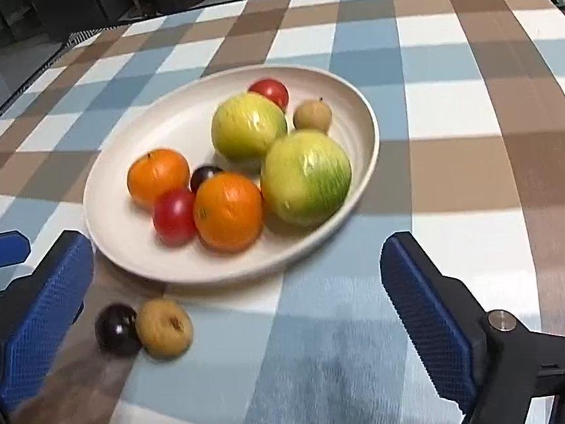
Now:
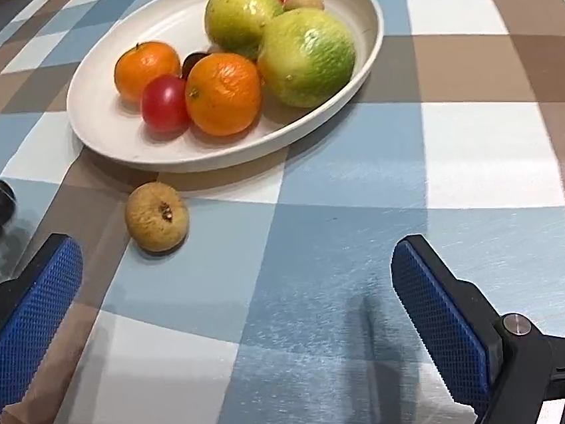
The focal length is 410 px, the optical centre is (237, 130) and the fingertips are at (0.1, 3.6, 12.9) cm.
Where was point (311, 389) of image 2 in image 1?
out of view
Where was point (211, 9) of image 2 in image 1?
[218, 123]
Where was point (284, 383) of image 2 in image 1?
out of view
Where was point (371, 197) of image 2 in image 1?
[362, 310]
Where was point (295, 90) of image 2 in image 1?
[293, 214]
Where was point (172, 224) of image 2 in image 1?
[180, 333]
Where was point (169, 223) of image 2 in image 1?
[177, 332]
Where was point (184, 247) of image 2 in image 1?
[192, 350]
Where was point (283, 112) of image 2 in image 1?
[283, 226]
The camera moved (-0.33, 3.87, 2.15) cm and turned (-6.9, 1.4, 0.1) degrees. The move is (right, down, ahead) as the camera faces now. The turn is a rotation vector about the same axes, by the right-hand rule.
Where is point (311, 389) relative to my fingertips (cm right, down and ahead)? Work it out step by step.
Same point in image 1: out of view, so can't triangulate
Depth by eye ~ 12.9 cm
Right of the camera ~ 2.7 cm
Down from the camera ~ 9.6 cm
Offset = (right, down, depth) - fingertips = (2.7, 9.6, 12.9) - (0.1, 3.6, 12.9) = (2.6, 6.0, 0.0) cm
Would closing now pinch that exact spot? no
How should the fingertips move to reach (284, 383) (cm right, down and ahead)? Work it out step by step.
Same point in image 1: out of view, so can't triangulate
Depth by eye ~ 13.3 cm
Right of the camera ~ 1.8 cm
Down from the camera ~ 9.5 cm
Offset = (right, down, depth) - fingertips = (1.8, 9.5, 13.3) - (0.1, 3.6, 12.9) = (1.7, 5.9, 0.4) cm
Would closing now pinch that exact spot? no
